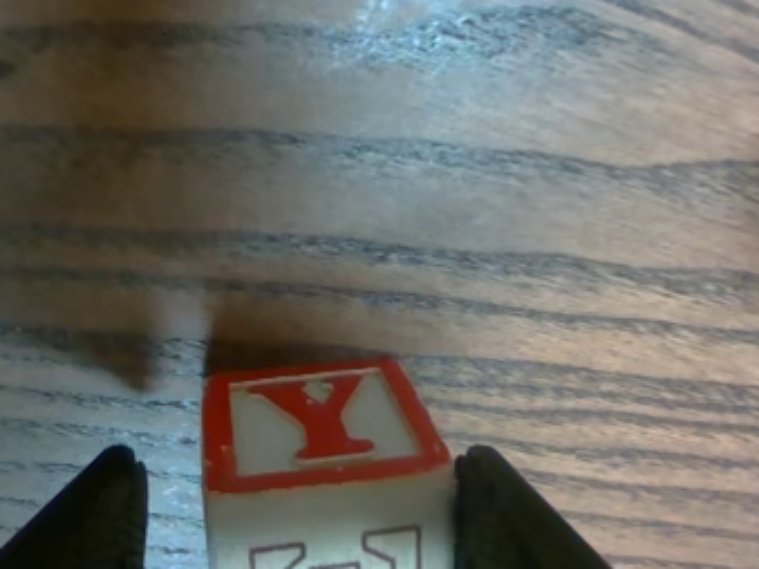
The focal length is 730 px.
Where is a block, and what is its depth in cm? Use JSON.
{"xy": [328, 478], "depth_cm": 8.5}
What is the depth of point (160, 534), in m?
0.116
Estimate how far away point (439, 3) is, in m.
0.098
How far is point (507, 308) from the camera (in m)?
0.111
